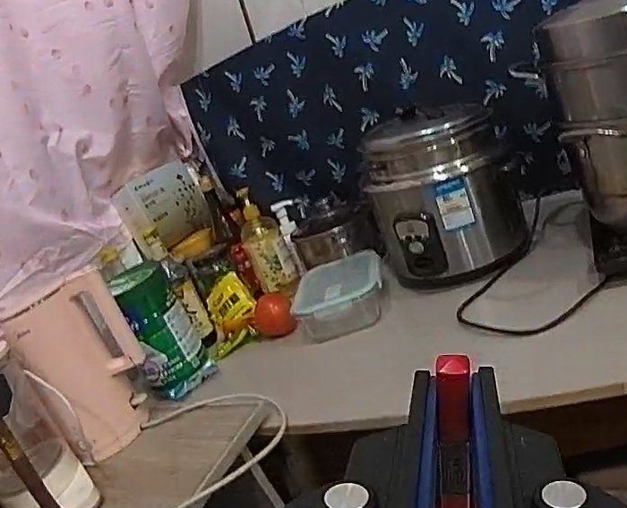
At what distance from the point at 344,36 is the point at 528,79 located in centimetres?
37.8

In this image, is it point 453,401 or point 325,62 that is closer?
point 453,401

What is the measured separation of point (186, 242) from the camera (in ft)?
3.877

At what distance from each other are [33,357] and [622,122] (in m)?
0.825

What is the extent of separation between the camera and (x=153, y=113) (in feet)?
3.891

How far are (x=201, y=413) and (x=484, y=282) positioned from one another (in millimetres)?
475

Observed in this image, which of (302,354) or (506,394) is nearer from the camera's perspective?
(506,394)

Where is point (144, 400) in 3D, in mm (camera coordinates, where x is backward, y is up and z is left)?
(-790, -213, 262)

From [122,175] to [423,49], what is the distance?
68.2 cm

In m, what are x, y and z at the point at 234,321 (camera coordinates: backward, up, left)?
(-1.018, -0.123, 0.149)

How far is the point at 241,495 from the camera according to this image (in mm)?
747

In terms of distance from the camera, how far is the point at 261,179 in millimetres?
1307

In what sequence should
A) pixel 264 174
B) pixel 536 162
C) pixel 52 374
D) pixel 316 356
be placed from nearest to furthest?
pixel 52 374 → pixel 316 356 → pixel 536 162 → pixel 264 174

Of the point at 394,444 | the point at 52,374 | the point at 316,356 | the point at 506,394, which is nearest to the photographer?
the point at 394,444

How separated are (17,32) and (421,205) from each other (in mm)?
847

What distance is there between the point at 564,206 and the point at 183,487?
83.8 centimetres

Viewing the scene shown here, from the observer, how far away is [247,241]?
111.9 cm

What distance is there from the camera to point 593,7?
57.6 centimetres

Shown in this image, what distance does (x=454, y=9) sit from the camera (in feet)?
3.112

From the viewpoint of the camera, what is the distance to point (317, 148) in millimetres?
1220

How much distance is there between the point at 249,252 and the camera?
1.116m

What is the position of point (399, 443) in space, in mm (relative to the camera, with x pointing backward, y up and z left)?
(-94, -34, -14)

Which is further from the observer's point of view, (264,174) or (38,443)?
(264,174)
